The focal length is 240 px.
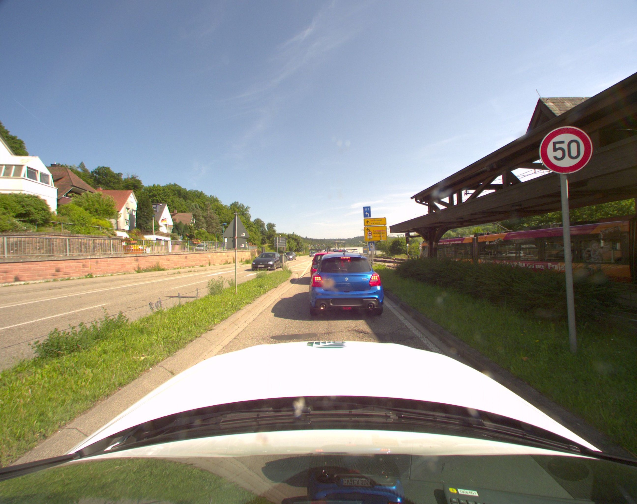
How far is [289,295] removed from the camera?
8.29 m

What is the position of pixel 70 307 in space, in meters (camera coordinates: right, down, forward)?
(-7.50, 1.67, 7.08)

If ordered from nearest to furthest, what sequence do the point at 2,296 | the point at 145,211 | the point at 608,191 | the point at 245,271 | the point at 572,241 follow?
the point at 608,191 → the point at 2,296 → the point at 572,241 → the point at 245,271 → the point at 145,211

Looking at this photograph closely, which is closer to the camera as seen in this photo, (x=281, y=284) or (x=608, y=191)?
(x=608, y=191)

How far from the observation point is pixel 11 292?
9177mm

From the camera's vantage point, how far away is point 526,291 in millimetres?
4552

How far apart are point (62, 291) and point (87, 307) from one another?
5326mm

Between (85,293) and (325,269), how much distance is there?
1088 cm

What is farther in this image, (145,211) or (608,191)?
(145,211)

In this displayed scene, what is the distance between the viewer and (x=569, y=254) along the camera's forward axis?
15717 mm

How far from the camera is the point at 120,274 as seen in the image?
16.0 metres

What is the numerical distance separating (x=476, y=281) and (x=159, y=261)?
70.2 feet

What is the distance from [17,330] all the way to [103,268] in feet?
41.2

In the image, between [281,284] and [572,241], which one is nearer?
[281,284]

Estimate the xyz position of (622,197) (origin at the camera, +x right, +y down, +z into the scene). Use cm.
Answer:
(762, -133, 607)

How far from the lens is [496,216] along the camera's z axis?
9.15m

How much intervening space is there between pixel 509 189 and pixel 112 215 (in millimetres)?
36541

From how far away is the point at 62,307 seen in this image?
23.1 ft

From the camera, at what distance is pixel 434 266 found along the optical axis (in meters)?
8.55

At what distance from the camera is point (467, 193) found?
1317 cm

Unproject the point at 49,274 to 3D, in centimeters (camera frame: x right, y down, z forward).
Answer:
(-1425, 123, 1242)

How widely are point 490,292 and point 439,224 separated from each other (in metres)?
6.40

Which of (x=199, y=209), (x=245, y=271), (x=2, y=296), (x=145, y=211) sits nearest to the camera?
(x=2, y=296)
